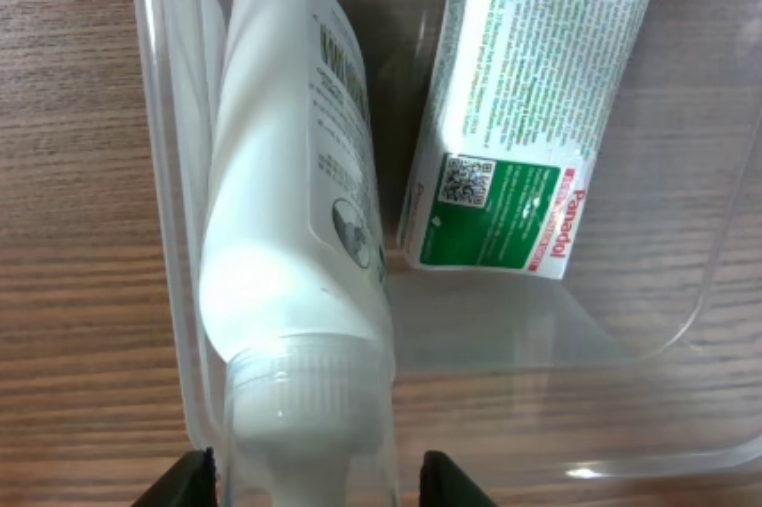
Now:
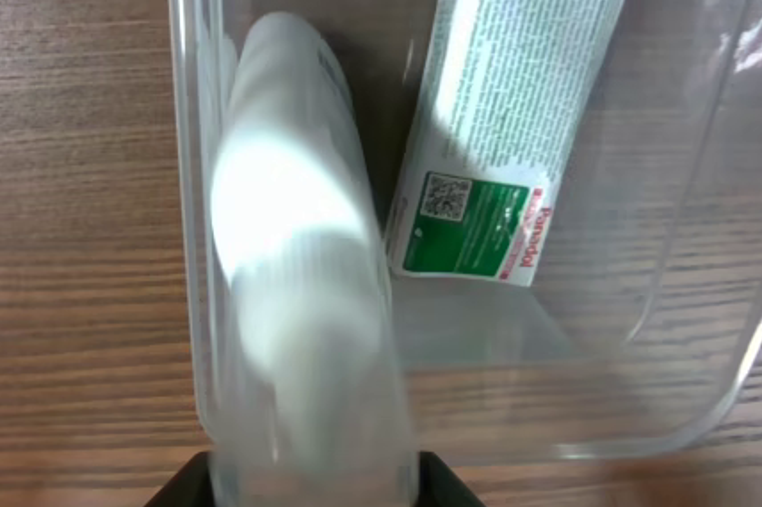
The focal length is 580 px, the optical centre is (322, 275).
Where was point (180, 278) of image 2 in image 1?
[161, 277]
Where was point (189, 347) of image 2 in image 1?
[174, 352]
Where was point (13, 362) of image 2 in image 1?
out of view
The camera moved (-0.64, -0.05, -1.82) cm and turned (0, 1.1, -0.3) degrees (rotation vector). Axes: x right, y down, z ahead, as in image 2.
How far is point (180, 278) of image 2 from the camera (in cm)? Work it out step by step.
In image 1: (161, 277)
Lens distortion: small
Corrected for the turn = (161, 277) rotated by (0, -1.1, 0.3) degrees = (149, 276)
Shift in x = 149 - 180 = -31 px
Pixels from centre = 149 - 322 = -173 px
Depth = (focal length × move right - pixels from centre × move ahead) / shift = (580 × (-0.64) - (-173) × (-1.82)) / (-31) = (-371.2 - 314.86) / (-31) = -686.06 / (-31) = 22.1 cm
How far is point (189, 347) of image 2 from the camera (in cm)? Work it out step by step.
In image 1: (174, 352)
Lens distortion: small
Corrected for the turn = (174, 352) rotated by (0, -1.1, 0.3) degrees = (162, 352)
Shift in x = 162 - 189 = -27 px
Pixels from centre = 162 - 322 = -160 px
Depth = (focal length × move right - pixels from centre × move ahead) / shift = (580 × (-0.64) - (-160) × (-1.82)) / (-27) = (-371.2 - 291.2) / (-27) = -662.4 / (-27) = 24.5 cm
